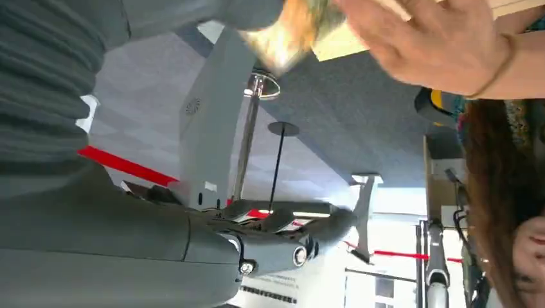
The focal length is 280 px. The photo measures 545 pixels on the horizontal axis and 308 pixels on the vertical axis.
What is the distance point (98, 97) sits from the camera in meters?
2.499

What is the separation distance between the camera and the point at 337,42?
45.1 centimetres

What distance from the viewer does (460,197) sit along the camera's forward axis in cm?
162.4

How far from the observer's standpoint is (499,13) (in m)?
0.362

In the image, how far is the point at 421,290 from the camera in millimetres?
4800
